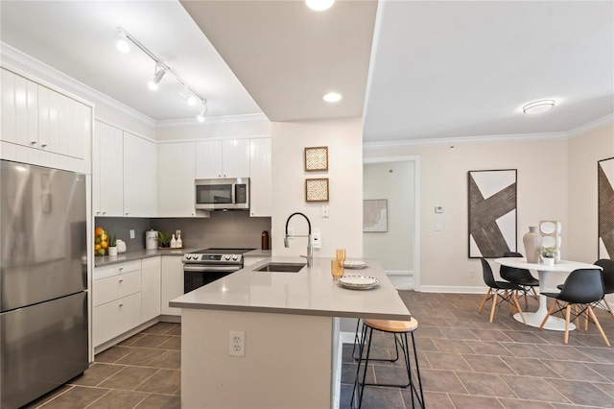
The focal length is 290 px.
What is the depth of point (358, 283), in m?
1.724
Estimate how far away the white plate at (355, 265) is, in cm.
232.6
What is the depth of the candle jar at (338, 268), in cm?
195.9
